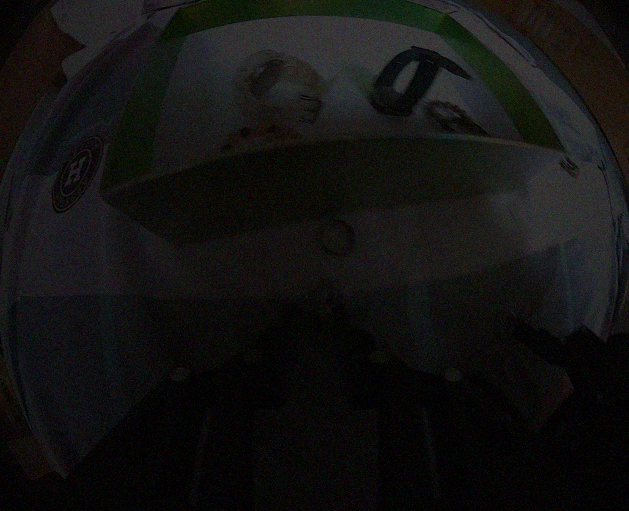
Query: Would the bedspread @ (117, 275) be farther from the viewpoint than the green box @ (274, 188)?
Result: yes
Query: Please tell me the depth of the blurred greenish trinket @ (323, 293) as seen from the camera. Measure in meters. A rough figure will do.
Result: 0.12 metres
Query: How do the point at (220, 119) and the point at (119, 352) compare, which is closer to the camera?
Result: the point at (119, 352)
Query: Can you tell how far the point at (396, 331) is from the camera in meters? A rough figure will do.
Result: 0.13 metres
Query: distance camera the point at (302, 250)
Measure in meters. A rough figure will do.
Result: 0.13 metres
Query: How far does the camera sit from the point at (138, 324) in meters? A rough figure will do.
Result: 0.11 metres
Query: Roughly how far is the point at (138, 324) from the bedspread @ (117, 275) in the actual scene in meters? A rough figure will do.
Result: 0.04 metres
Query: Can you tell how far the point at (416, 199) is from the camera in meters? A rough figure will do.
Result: 0.14 metres
